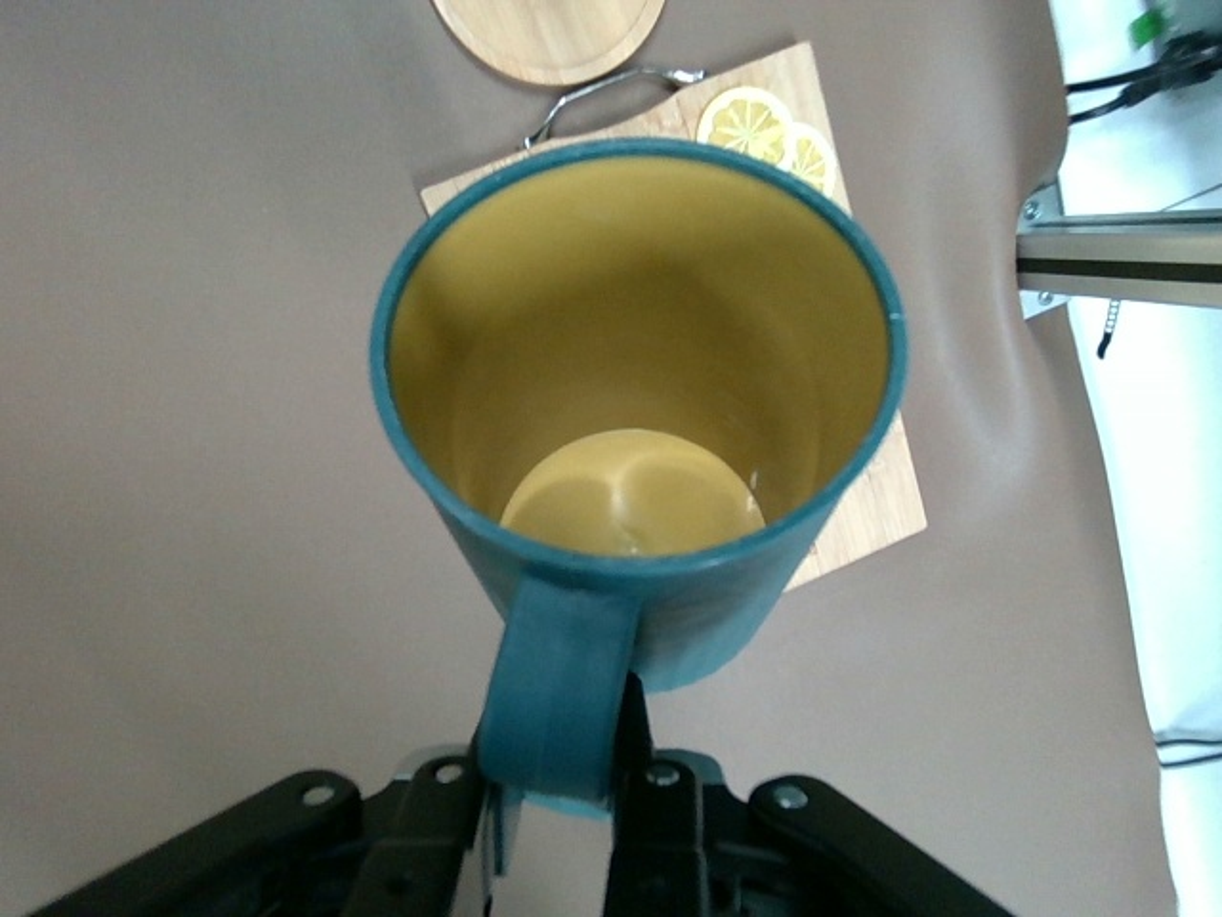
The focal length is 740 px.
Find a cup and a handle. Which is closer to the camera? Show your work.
Cup: pixel (638, 352), depth ≈ 17.6 cm
Handle: pixel (548, 721), depth ≈ 10.5 cm
Comparison: 10.5 < 17.6
Answer: handle
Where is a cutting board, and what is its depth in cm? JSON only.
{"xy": [881, 511], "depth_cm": 52.8}
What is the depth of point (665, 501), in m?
0.203
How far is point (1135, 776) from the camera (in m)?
0.677
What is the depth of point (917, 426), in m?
0.518
